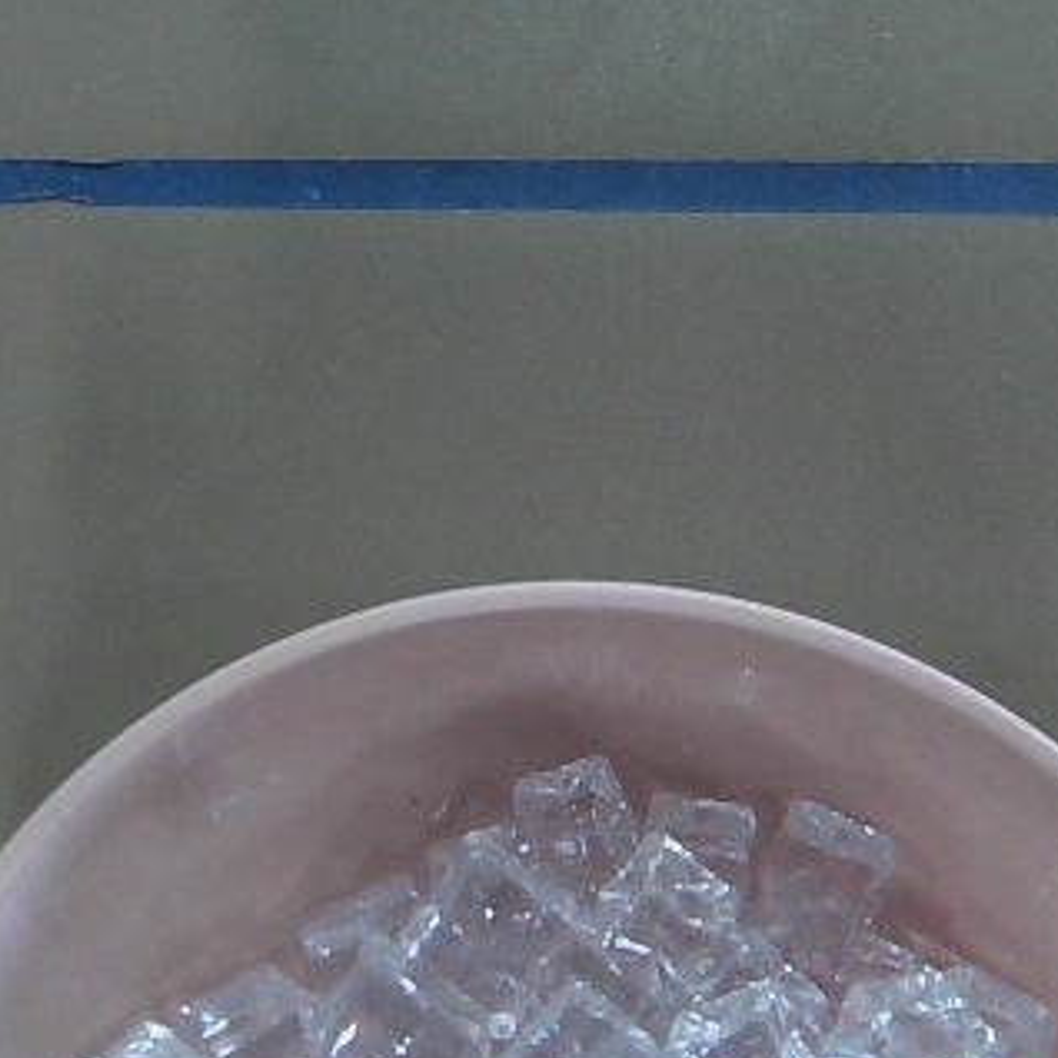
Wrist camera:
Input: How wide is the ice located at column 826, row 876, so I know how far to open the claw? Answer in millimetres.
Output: Approx. 19 millimetres
